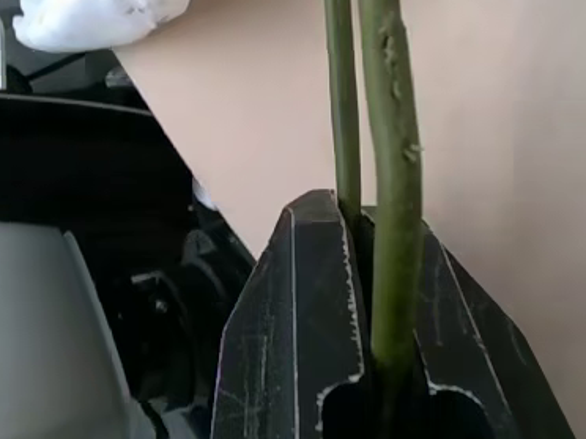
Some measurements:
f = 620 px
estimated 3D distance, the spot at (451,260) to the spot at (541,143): 2.9 inches
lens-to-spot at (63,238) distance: 15.0 inches
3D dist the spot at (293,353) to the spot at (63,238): 13.8 inches
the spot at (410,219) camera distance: 2.3 inches
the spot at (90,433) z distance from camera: 12.3 inches
